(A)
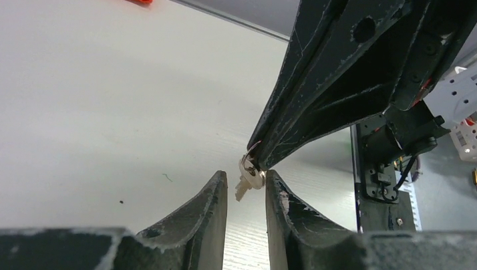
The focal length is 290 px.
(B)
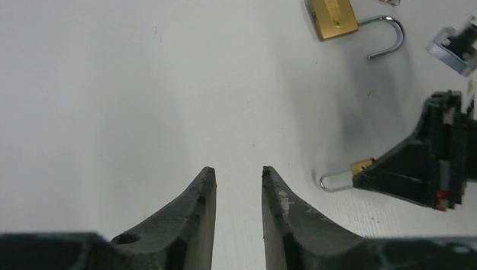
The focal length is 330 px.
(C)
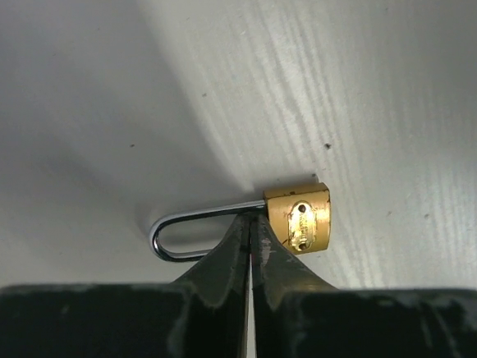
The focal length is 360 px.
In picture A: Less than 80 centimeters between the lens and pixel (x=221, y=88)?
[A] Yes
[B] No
A

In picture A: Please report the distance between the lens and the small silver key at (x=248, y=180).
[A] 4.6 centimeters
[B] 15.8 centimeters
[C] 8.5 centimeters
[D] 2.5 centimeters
B

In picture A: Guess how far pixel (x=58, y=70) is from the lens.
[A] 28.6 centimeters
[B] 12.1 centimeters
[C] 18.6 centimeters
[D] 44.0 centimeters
D

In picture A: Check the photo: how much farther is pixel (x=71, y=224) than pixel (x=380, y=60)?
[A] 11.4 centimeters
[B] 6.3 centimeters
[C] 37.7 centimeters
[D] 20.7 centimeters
D

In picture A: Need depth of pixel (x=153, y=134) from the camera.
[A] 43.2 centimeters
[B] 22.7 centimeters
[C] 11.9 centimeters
A

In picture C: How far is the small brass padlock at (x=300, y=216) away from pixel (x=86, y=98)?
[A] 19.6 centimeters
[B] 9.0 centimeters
B

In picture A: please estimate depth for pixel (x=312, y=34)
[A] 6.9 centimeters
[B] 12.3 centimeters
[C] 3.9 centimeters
B

